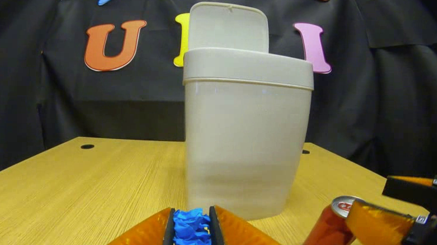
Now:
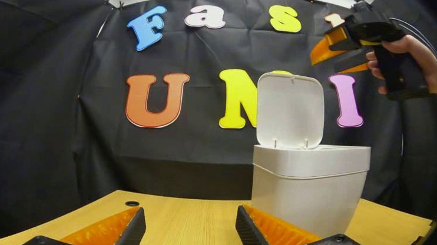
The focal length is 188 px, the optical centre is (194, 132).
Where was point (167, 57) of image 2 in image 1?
[127, 7]
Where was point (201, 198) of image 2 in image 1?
[157, 140]
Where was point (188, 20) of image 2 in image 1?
out of view
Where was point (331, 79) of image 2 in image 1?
[296, 25]
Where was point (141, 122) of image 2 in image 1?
[98, 66]
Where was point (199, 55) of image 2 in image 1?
[158, 3]
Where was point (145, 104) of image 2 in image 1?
[103, 50]
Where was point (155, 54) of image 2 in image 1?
[115, 6]
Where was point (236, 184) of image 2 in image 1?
hidden
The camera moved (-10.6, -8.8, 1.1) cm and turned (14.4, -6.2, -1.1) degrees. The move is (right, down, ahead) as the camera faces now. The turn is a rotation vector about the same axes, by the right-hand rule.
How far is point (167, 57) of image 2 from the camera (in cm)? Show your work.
In image 1: (127, 7)
Lens distortion: too large to triangulate
Depth ≈ 85.9 cm
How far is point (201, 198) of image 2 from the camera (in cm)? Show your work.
In image 1: (157, 140)
Lens distortion: too large to triangulate
Depth ≈ 75.4 cm
